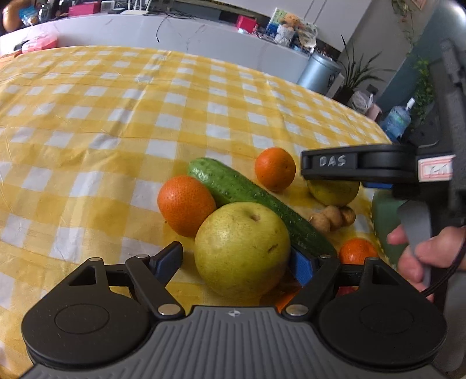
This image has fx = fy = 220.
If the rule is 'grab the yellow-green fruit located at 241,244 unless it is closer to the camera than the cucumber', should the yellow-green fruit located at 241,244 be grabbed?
No.

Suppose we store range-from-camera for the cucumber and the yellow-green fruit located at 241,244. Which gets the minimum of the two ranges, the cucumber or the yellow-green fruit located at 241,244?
The yellow-green fruit.

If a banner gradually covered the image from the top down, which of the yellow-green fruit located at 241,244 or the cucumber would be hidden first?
The cucumber.

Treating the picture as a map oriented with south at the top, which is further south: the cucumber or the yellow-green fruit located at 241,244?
The cucumber.

